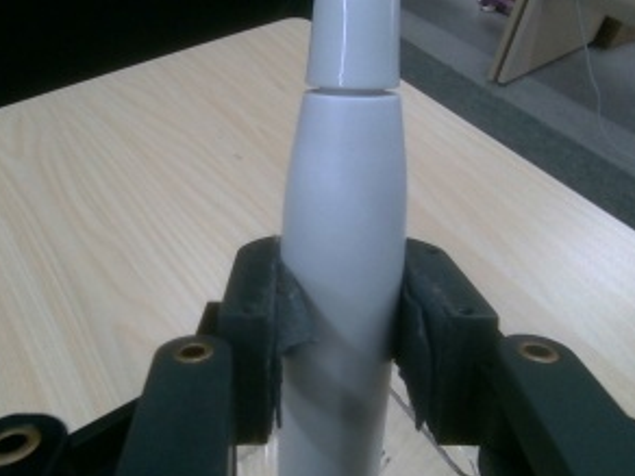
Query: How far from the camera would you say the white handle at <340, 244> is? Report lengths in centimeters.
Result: 9 centimeters.
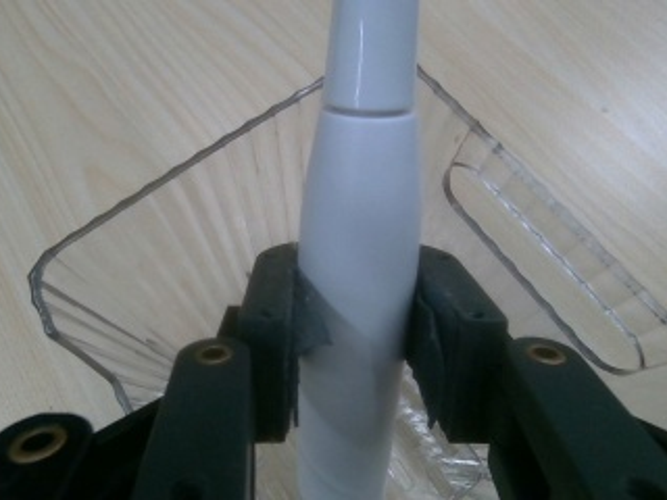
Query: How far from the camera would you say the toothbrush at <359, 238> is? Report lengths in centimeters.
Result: 8 centimeters.
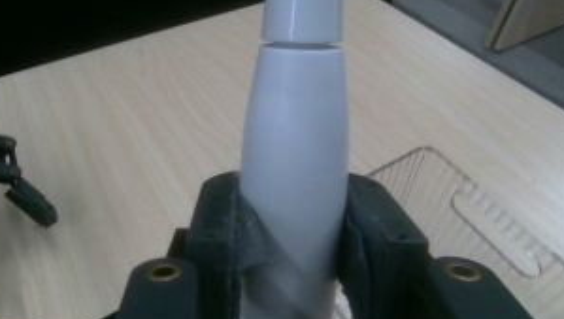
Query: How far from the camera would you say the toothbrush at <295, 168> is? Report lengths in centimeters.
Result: 9 centimeters.
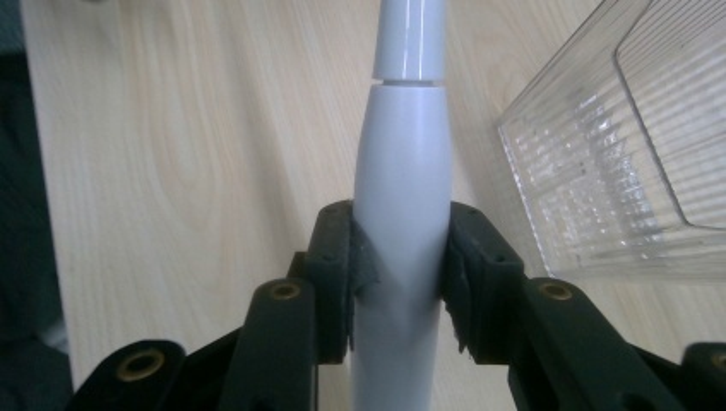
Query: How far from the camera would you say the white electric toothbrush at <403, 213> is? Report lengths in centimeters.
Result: 9 centimeters.
